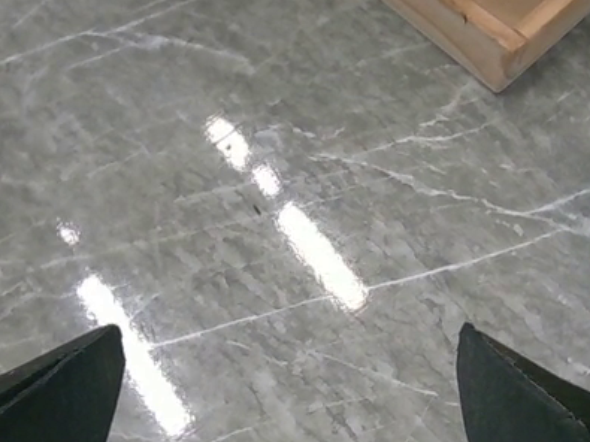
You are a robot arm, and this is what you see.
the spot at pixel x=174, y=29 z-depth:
52.1 cm
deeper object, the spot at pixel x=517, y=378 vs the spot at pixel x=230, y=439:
the spot at pixel x=230, y=439
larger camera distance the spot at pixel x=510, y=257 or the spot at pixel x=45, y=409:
the spot at pixel x=510, y=257
